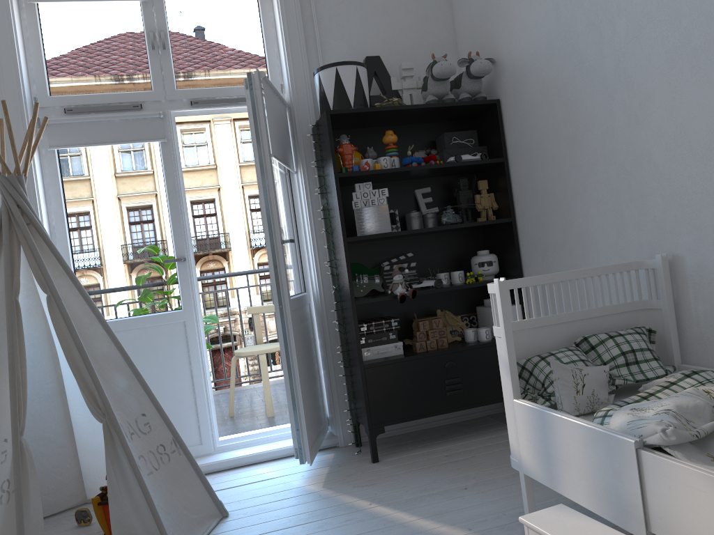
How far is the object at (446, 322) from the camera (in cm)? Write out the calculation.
Edges: (404, 339), (462, 336)
Actual size ≈ 30.6 cm
Size in pixels = √((462 − 404)² + (339 − 336)²) = 58 px
Focal length ≈ 620 px
Depth = focal length × actual size ÷ size in pixels = 620 × 30.6 ÷ 58 = 327.1 cm
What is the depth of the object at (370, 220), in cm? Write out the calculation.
Edges: (355, 222), (389, 218)
Actual size ≈ 17.1 cm
Size in pixels = √((389 − 355)² + (222 − 218)²) = 34 px
Depth = focal length × actual size ÷ size in pixels = 620 × 17.1 ÷ 34 = 311.8 cm
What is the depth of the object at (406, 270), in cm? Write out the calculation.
Edges: (381, 276), (416, 267)
Actual size ≈ 19.5 cm
Size in pixels = √((416 − 381)² + (276 − 267)²) = 36 px
Depth = focal length × actual size ÷ size in pixels = 620 × 19.5 ÷ 36 = 335.8 cm
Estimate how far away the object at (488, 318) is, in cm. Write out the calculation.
Edges: (477, 315), (524, 315)
Actual size ≈ 24.9 cm
Size in pixels = 524 − 477 = 47 px
Depth = focal length × actual size ÷ size in pixels = 620 × 24.9 ÷ 47 = 328.5 cm
